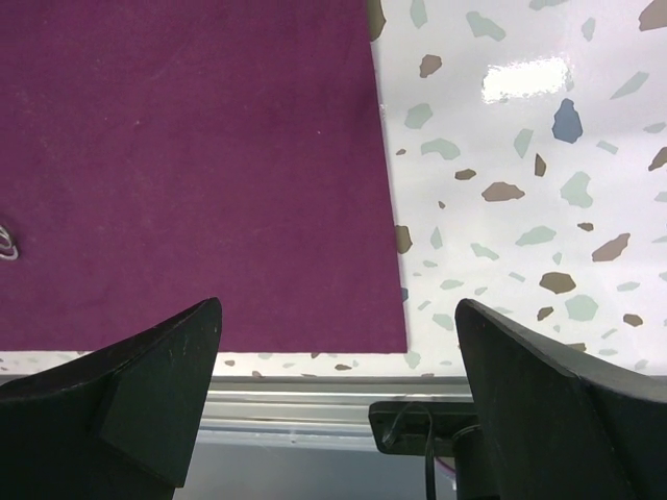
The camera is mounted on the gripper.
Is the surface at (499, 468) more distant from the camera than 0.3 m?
No.
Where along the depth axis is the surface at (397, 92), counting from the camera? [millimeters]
192 mm.
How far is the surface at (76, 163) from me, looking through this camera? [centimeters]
24.1 cm.
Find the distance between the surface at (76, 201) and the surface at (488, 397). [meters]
0.265 m.
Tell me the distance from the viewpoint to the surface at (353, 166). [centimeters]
21.7 cm.
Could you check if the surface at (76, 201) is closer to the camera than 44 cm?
Yes.
